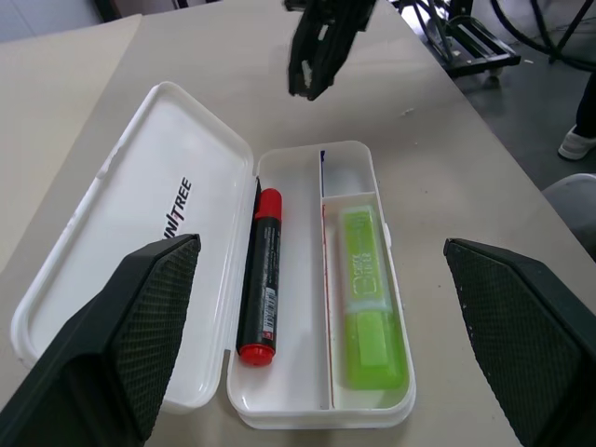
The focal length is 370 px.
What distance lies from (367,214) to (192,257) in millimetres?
155

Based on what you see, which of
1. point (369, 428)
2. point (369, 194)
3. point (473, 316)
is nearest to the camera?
point (473, 316)

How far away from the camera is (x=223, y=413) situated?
17.8 centimetres

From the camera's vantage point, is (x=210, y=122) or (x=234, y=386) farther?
(x=210, y=122)

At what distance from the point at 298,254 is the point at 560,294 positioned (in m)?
0.172

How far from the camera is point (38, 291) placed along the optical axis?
0.122m

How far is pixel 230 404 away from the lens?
181 millimetres

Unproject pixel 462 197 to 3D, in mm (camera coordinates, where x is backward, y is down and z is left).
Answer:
(-245, -18, -111)

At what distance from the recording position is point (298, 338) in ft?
0.647

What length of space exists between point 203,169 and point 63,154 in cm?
22.3

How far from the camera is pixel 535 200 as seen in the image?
0.237 m

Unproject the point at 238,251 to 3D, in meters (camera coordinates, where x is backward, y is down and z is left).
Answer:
(-0.220, 0.016, 0.035)

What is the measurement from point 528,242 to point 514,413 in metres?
0.171

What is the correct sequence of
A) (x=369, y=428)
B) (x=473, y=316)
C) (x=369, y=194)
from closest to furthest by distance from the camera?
(x=473, y=316)
(x=369, y=428)
(x=369, y=194)

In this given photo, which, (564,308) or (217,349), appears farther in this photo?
(217,349)

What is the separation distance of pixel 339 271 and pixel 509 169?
0.492 feet

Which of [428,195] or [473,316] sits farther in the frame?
[428,195]

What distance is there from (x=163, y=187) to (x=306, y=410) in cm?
13.1

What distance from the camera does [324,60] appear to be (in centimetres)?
25.4

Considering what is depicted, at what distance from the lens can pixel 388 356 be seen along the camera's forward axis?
17.3 cm

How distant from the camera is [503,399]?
2.94 inches

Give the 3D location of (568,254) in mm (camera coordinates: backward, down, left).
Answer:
(-205, 17, -153)

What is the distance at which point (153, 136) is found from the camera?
20.1 centimetres
